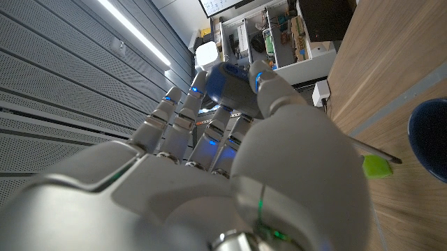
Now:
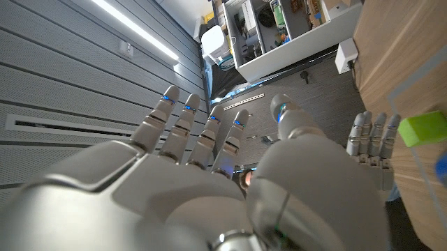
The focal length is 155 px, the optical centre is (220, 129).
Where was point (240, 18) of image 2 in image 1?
[235, 39]
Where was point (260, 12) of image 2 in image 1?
[253, 38]
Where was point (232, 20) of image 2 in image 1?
[227, 39]
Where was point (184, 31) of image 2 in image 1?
[179, 40]
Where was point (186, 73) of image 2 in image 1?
[177, 80]
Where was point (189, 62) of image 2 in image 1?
[181, 70]
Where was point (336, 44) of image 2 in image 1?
[314, 79]
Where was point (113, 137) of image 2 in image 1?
[90, 134]
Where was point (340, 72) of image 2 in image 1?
[315, 105]
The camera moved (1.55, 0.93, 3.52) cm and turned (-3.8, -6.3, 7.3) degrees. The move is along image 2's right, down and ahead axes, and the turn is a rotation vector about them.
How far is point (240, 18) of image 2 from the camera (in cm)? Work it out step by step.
Same point in image 1: (235, 39)
Lens distortion: small, but non-square pixels can throw off triangulation
Estimated depth ≈ 219.5 cm
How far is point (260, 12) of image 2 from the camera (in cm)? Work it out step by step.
Same point in image 1: (253, 38)
Lens distortion: small, but non-square pixels can throw off triangulation
Estimated depth ≈ 205.8 cm
